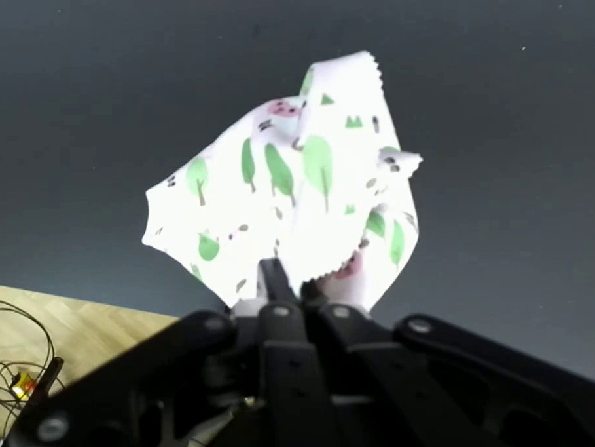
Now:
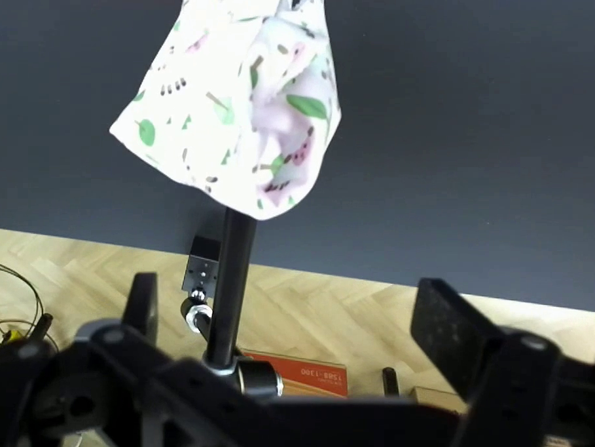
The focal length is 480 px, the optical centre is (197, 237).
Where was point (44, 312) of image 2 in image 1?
[55, 356]
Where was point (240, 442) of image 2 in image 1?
on the gripper
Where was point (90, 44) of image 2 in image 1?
[128, 115]
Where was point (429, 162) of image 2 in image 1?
[478, 242]
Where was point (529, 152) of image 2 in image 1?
[587, 236]
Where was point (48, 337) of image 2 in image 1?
[57, 382]
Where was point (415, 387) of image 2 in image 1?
out of view
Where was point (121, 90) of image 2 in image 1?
[157, 160]
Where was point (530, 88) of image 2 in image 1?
[590, 173]
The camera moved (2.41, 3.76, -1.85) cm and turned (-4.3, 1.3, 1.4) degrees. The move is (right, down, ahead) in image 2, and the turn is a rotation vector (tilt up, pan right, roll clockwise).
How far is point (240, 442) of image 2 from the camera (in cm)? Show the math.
Match in image 1: it moves with the camera, so can't triangulate
Estimated depth ≈ 7.5 cm
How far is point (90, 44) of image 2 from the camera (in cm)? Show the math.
Match in image 1: (128, 115)
Lens distortion: small
Without the rotation = (128, 115) rotated by (4.3, -1.3, -1.4) degrees = (112, 77)
Shift in y = 77 - 44 = 33 px
Pixels from centre = 77 - 237 = -160 px
Depth = (focal length * move down - pixels from centre * move ahead) / shift = (480 * 3.76 - (-160) * (-1.85)) / 33 = (1804.8 - 296) / 33 = 1508.8 / 33 = 45.7 cm
